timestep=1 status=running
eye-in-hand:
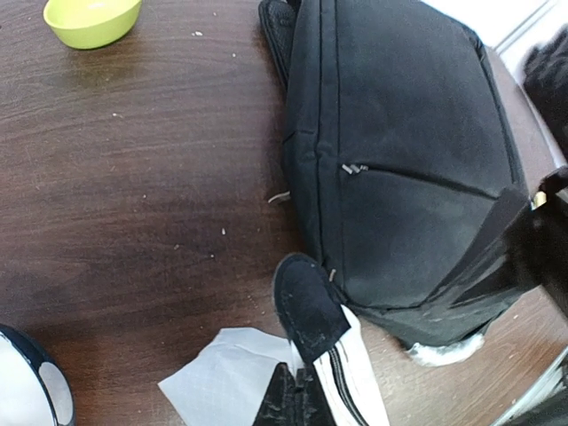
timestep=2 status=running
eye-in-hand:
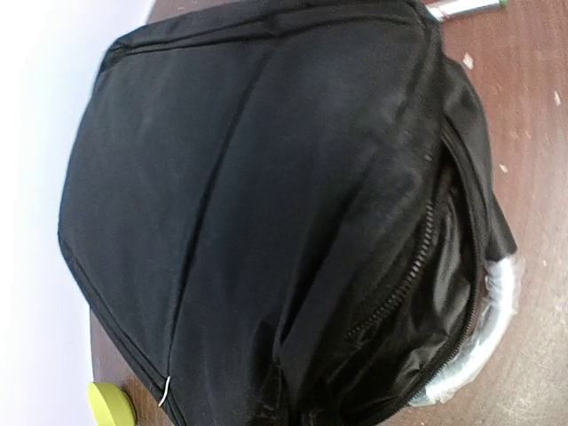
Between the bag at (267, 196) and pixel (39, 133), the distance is 47 cm.
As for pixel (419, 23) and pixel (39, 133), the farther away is pixel (39, 133).
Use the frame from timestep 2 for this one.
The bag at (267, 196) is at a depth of 15 cm.
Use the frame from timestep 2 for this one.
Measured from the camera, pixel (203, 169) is 18 cm away.
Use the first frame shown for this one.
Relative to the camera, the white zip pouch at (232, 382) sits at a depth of 20 cm.
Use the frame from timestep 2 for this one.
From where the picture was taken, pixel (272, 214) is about 14 cm away.
